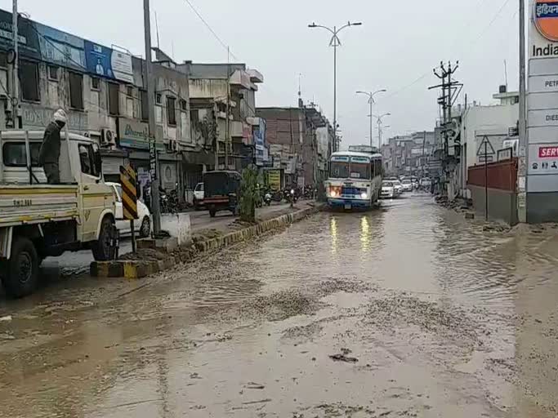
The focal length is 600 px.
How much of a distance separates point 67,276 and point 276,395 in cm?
755

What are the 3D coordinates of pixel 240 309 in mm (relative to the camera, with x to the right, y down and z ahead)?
(-541, 1421, 8436)

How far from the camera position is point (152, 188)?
43.6 feet

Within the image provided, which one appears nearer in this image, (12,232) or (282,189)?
(12,232)

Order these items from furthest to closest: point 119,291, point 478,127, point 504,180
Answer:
1. point 478,127
2. point 504,180
3. point 119,291

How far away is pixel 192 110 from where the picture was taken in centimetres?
3989

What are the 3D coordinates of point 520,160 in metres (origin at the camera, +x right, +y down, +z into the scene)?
(7.91, -1.59, 19.79)

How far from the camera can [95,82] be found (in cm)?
2714

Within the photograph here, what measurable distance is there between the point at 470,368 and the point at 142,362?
3.23 m

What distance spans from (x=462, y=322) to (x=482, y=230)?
13.7 m

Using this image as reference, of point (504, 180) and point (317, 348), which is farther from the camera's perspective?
point (504, 180)

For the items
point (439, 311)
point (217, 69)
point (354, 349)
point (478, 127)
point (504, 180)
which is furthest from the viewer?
point (217, 69)

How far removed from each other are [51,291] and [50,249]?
29.3 inches

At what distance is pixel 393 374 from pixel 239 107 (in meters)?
43.0

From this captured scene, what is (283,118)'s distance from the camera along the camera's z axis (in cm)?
7159

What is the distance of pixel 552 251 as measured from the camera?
47.8ft

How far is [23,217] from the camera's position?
28.9ft

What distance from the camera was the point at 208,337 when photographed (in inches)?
274

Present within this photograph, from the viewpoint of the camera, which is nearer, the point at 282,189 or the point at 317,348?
the point at 317,348

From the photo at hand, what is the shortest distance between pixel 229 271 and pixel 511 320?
226 inches

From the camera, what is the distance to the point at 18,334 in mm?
7189

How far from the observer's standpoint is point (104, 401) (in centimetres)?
499

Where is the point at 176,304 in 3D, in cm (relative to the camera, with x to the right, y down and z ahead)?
(-151, 141, 885)
